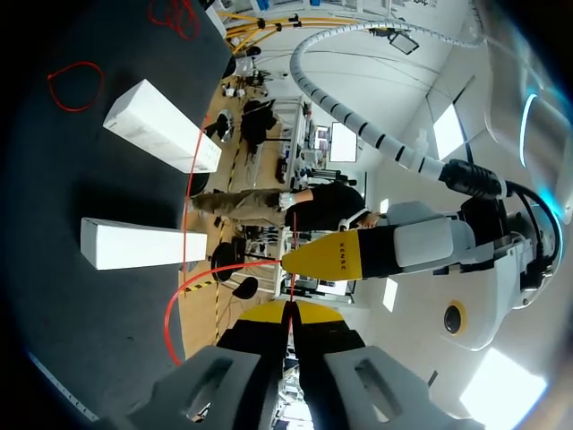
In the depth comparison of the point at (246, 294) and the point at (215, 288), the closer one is the point at (246, 294).
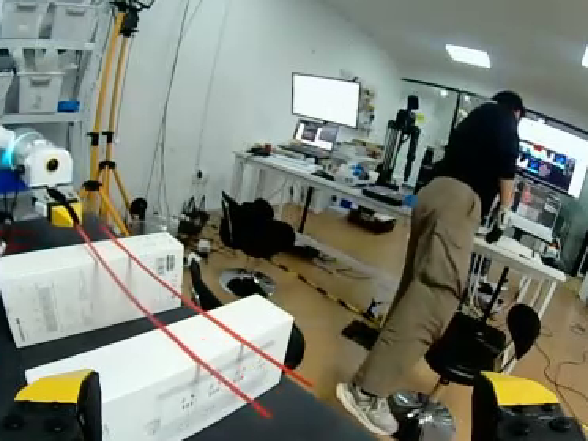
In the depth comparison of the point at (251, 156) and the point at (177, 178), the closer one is the point at (251, 156).
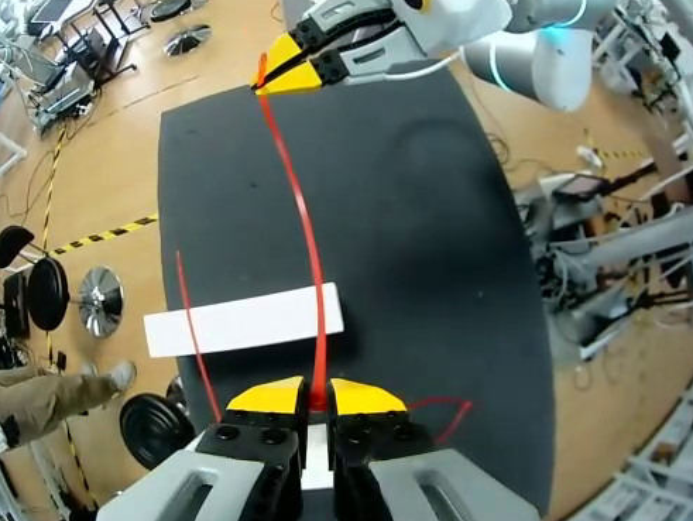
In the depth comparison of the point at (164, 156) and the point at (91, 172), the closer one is the point at (164, 156).
